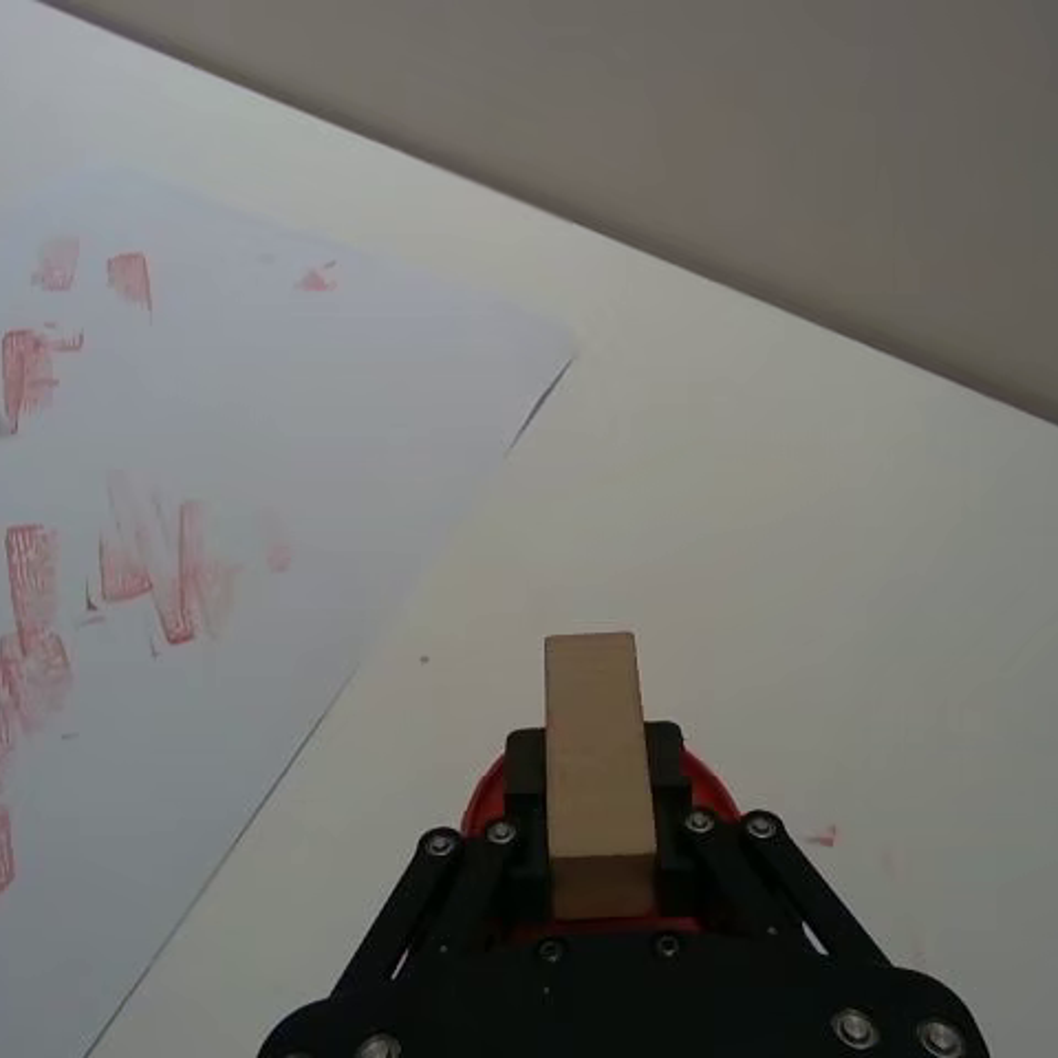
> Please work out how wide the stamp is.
Approx. 0.7 inches
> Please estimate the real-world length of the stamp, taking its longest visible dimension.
Approx. 1.9 inches
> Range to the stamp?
Approx. 5.9 inches
